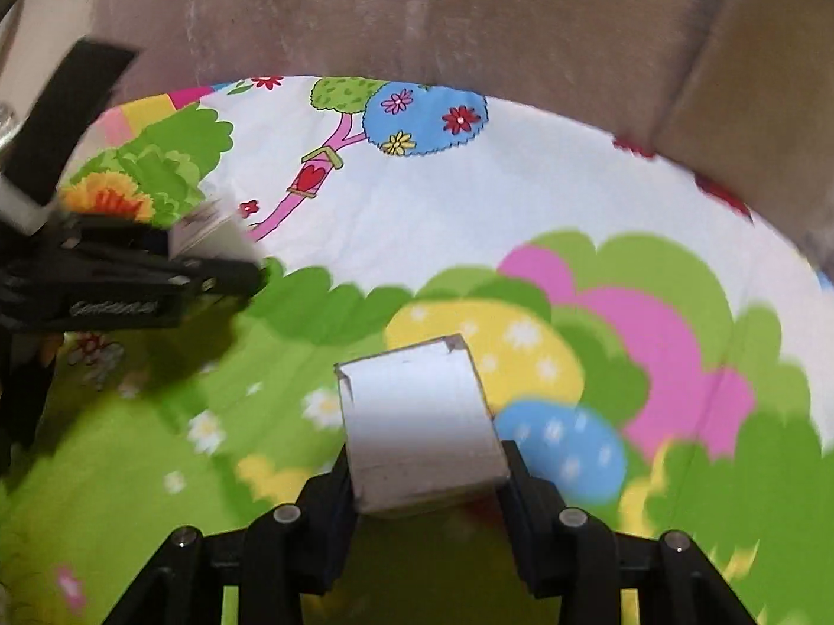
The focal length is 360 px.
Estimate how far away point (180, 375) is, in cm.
13.0
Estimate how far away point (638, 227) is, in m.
0.146
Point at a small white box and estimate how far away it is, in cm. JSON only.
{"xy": [421, 443], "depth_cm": 8.7}
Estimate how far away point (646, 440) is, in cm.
11.5
